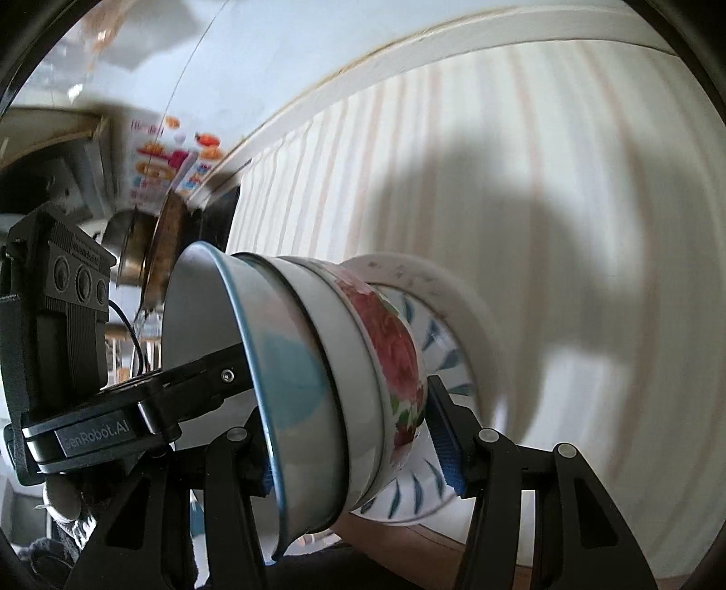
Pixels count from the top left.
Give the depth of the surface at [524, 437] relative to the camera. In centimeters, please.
Approximately 13.9 centimeters.
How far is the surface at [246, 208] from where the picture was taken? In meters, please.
Somewhere near 0.461 meters.
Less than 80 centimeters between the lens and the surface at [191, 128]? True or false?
true
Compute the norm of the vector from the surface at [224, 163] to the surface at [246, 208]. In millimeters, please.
~188 millimeters
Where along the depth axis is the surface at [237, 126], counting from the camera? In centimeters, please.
Depth: 39.2 centimeters.
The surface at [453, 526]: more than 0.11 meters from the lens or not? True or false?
true
